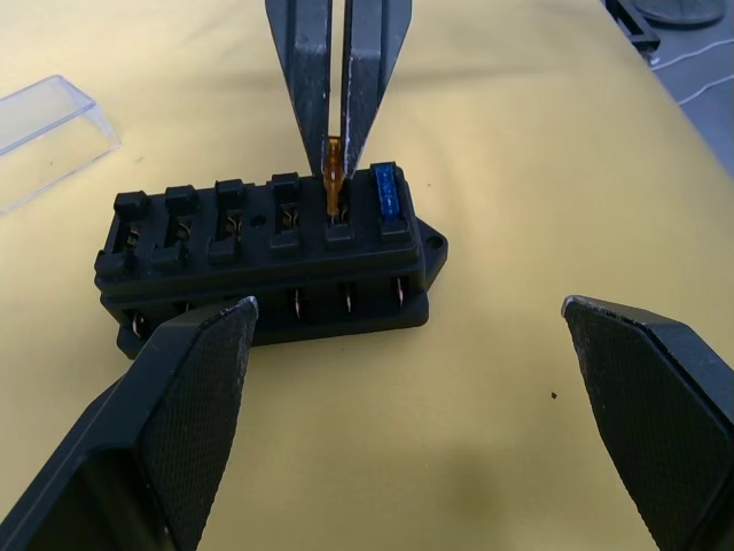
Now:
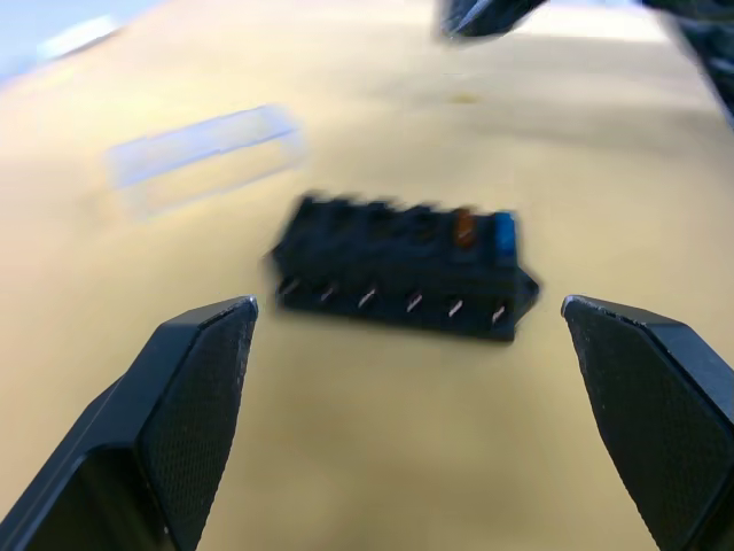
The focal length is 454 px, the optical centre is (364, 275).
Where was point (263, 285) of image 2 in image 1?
[97, 331]
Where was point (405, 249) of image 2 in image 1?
[267, 244]
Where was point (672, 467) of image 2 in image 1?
on the gripper
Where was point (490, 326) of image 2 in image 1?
[398, 307]
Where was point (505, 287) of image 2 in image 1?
[402, 261]
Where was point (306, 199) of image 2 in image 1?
[121, 206]
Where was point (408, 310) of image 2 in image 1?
[294, 318]
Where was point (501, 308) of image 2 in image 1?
[404, 284]
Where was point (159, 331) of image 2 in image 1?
on the gripper
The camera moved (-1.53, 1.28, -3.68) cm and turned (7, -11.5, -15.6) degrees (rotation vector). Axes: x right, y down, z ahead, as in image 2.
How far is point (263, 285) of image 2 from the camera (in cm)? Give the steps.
In image 1: (97, 331)
Lens distortion: small
Without the rotation = (97, 331) rotated by (-7, 11.5, 15.6) degrees = (193, 323)
Parallax in x = 193 − 263 = -70 px
Pixels from centre = 193 − 364 = -171 px
Depth = (focal length × move right − pixels from centre × move ahead) ÷ parallax = (454 × (-1.53) − (-171) × (-3.68)) ÷ (-70) = (-694.62 − 629.28) ÷ (-70) = -1323.9 ÷ (-70) = 18.9 cm
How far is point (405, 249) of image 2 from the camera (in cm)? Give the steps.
In image 1: (267, 244)
Lens distortion: small
Without the rotation = (267, 244) rotated by (-7, 11.5, 15.6) degrees = (363, 287)
Parallax in x = 363 − 405 = -42 px
Pixels from centre = 363 − 364 = -1 px
Depth = (focal length × move right − pixels from centre × move ahead) ÷ parallax = (454 × (-1.53) − (-1) × (-3.68)) ÷ (-42) = (-694.62 − 3.68) ÷ (-42) = -698.3 ÷ (-42) = 16.6 cm
